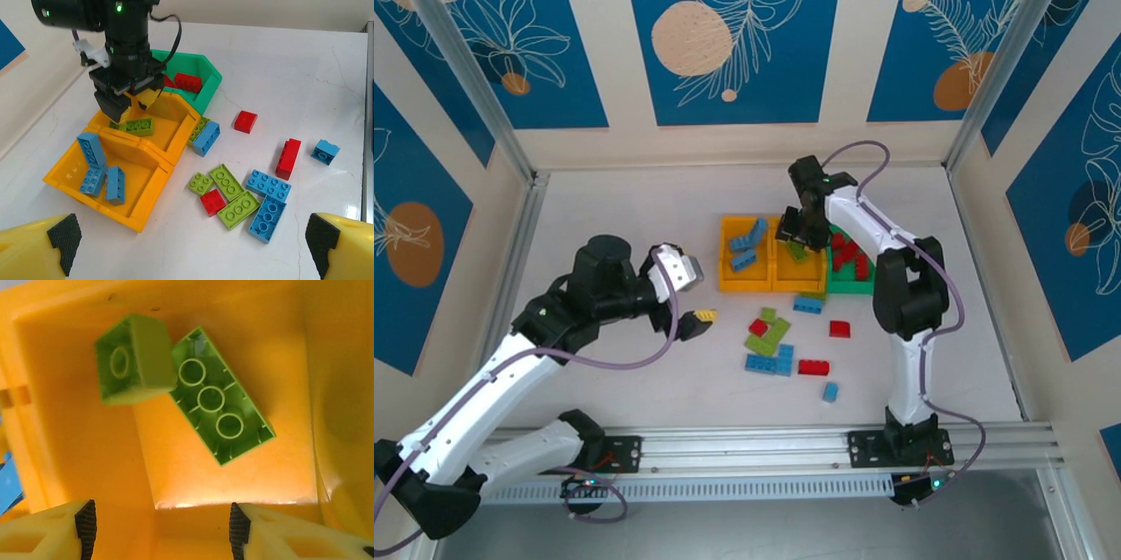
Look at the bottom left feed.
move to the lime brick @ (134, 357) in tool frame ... 1.1 centimeters to the left / 4.3 centimeters up / 3.8 centimeters forward
